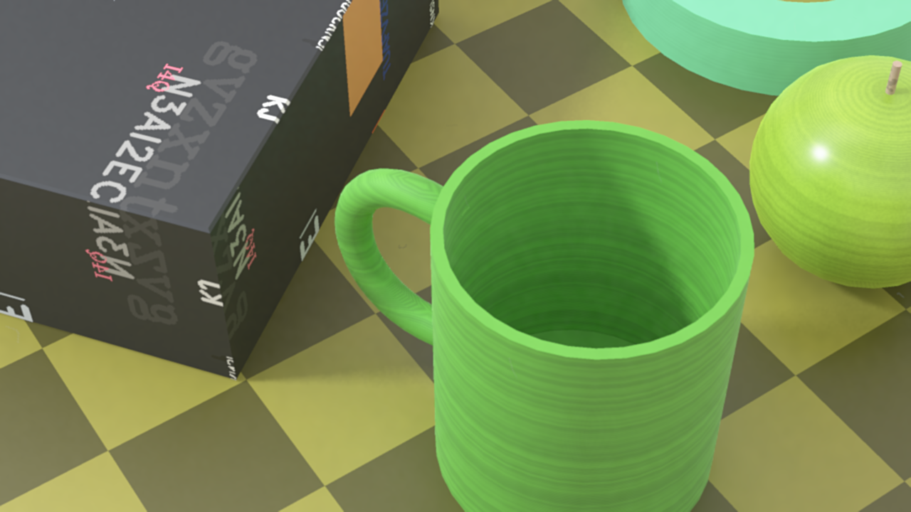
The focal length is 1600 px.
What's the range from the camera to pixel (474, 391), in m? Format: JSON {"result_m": 0.378}
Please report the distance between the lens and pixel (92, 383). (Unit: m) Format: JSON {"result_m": 0.450}
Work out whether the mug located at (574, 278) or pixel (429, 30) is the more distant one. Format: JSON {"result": "pixel (429, 30)"}
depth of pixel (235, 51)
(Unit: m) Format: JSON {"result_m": 0.448}
